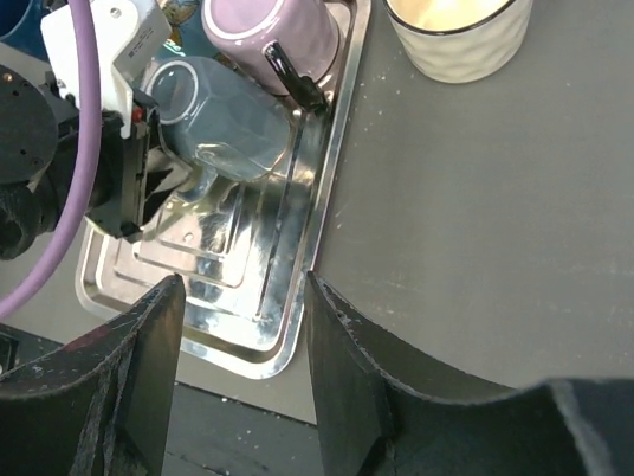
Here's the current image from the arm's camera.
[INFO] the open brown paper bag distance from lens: No open brown paper bag in view
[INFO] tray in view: True
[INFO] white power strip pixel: White power strip not visible
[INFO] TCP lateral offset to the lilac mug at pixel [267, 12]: Right by 13 mm
